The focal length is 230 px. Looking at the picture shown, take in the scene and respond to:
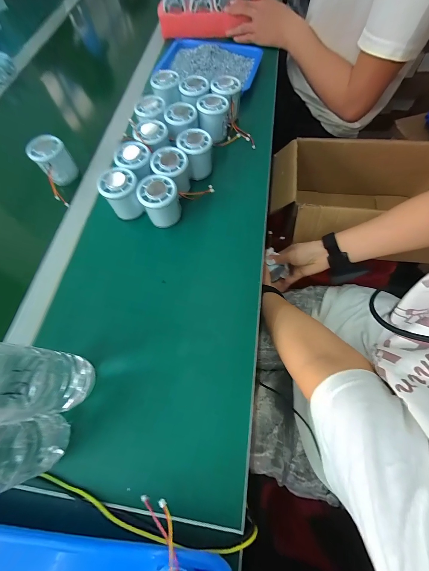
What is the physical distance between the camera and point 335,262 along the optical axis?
0.428 meters

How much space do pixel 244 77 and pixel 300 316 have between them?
1.741 ft

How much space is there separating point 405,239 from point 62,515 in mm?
549

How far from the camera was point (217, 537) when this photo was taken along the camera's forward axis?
22.6 cm

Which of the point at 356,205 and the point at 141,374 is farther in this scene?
the point at 356,205

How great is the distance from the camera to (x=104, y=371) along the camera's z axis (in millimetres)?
297

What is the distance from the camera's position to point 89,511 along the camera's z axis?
0.759 ft

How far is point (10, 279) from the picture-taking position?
1622mm

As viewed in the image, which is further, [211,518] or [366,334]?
[366,334]

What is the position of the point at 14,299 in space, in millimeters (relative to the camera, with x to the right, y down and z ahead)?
(-1411, 96, 1633)

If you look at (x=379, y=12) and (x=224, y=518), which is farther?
(x=379, y=12)

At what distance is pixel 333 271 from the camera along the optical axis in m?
0.443

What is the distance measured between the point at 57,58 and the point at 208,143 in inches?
54.90

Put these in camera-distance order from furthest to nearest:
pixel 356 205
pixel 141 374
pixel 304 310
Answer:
pixel 356 205 → pixel 304 310 → pixel 141 374

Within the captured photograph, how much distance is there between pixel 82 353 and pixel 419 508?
1.095 feet

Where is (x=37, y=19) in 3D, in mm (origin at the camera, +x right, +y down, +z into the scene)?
(-771, -1164, 1009)

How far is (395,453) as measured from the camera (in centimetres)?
16.7

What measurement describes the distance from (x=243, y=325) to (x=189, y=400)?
0.160 metres

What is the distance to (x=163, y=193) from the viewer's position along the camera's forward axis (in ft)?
1.087

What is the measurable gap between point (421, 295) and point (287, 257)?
238 mm

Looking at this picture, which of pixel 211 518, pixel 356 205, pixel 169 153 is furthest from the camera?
pixel 356 205

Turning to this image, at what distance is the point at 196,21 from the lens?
0.588 m

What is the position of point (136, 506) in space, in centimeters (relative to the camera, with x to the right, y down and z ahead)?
(-8.1, 22.9, 23.9)
